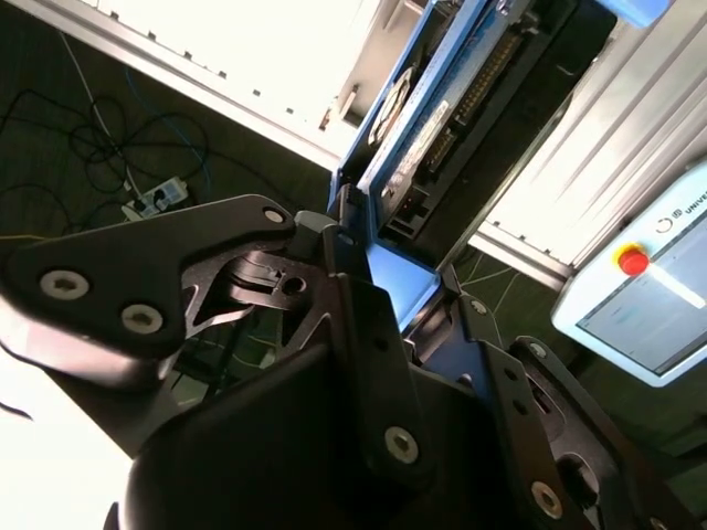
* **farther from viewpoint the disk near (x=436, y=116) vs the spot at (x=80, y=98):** spot at (x=80, y=98)
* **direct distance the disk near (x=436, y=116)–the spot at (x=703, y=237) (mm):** 530
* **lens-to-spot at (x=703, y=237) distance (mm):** 498
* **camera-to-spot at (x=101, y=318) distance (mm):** 65
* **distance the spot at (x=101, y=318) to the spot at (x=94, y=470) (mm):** 23
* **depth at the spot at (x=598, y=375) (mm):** 1738
